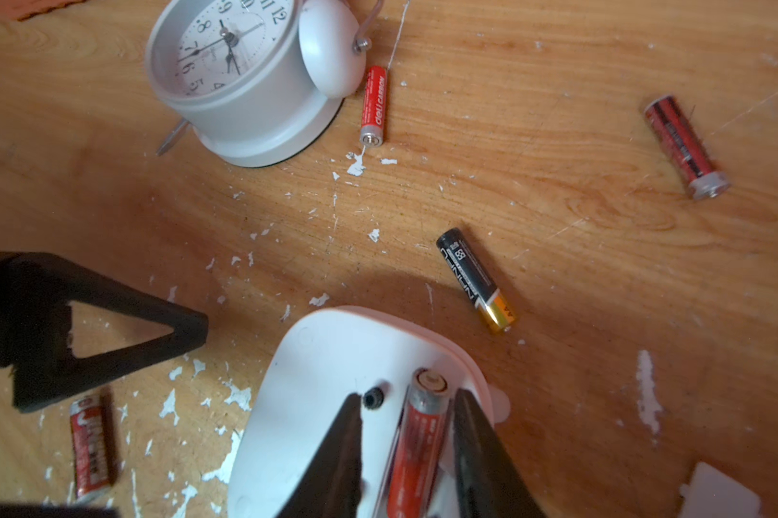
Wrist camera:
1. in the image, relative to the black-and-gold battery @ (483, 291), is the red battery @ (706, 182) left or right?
right
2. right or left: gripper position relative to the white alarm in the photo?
right
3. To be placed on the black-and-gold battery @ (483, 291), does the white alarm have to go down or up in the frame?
down
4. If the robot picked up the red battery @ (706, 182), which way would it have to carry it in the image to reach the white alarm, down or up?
up
